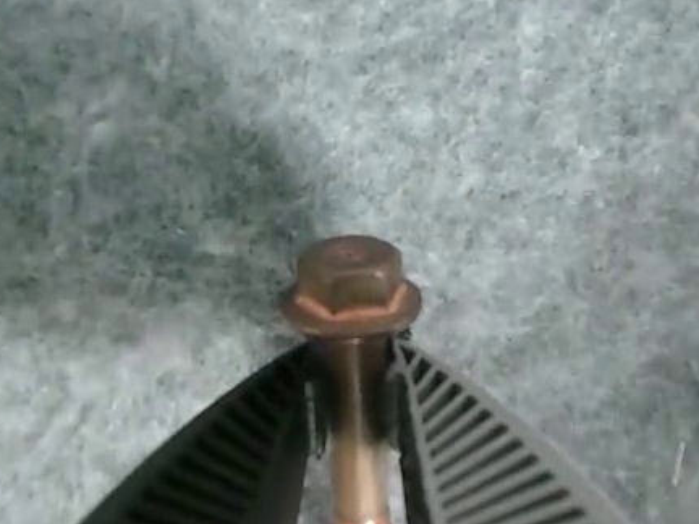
The 3D distance between pixel (614, 160) and pixel (50, 5) comes to four inches.
From the viewpoint of this photo, the copper bolt near (351, 350) is five inches away.
The estimated depth of pixel (471, 4) from the camera is five inches.
The photo places pixel (86, 448) at a depth of five inches.
